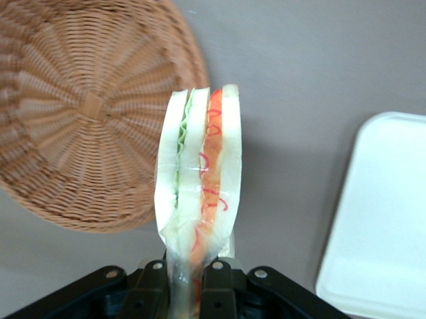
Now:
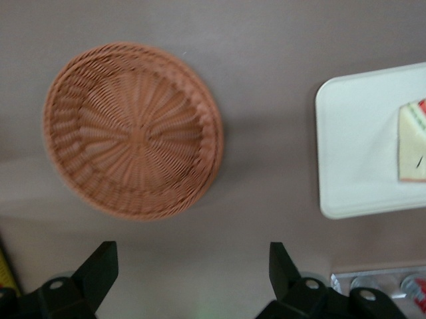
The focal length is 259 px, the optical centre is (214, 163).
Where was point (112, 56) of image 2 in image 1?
out of view
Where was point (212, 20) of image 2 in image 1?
out of view
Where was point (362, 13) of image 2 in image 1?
out of view
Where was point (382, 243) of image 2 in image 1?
out of view
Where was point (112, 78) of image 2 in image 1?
[79, 14]
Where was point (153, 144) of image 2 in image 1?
[111, 125]
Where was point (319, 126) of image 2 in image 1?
[348, 174]
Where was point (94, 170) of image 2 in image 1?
[23, 135]
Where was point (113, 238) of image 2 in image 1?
[28, 233]
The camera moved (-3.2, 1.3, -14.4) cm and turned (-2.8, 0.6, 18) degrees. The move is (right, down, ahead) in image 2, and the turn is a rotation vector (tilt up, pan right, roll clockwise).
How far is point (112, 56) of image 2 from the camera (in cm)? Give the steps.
Same point in image 1: out of view, so can't triangulate
Estimated depth: about 38.1 cm
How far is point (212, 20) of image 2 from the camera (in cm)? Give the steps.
Same point in image 1: out of view, so can't triangulate
Estimated depth: about 40.8 cm
